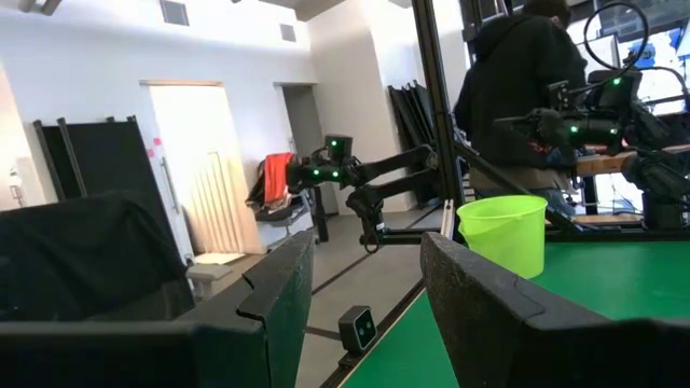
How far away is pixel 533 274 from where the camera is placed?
0.571 meters

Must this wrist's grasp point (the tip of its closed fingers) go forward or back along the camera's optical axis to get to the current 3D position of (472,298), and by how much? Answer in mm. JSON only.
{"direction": "back", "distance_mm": 35}

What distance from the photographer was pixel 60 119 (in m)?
2.827

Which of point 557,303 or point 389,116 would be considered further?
point 389,116

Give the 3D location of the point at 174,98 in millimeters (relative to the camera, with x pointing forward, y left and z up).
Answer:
(3947, 1917, 1065)

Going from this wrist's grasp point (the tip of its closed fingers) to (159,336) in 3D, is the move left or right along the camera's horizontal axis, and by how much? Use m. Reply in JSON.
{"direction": "left", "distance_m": 0.029}

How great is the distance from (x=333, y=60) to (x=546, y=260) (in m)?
5.046

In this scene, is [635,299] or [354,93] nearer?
[635,299]

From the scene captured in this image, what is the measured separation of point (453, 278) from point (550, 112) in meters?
0.627

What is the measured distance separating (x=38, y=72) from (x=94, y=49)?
51.6 cm

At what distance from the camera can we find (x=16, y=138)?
8.899 feet

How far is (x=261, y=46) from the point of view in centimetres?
471.7

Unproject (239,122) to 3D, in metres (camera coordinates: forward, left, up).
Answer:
(4.421, 1.308, 0.889)

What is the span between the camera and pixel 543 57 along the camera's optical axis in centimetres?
94.7

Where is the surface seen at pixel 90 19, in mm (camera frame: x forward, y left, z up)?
(3145, 2297, 1566)

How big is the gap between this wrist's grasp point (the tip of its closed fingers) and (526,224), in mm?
513

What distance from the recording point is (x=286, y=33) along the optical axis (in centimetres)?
507.7

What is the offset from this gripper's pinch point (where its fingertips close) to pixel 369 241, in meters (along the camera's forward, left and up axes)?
(0.849, -0.059, -0.115)

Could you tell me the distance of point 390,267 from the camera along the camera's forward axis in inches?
120.09

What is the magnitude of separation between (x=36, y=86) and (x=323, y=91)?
3.412 meters

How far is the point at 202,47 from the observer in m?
4.071

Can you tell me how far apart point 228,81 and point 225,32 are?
1.993 feet

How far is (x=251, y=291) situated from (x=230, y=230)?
4.733 metres

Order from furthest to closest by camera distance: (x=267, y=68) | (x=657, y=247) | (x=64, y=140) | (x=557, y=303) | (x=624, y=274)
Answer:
1. (x=267, y=68)
2. (x=64, y=140)
3. (x=657, y=247)
4. (x=624, y=274)
5. (x=557, y=303)

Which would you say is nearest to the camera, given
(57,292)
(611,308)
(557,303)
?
(557,303)

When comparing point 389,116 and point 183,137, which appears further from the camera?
point 389,116

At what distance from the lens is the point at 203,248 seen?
4.360 metres
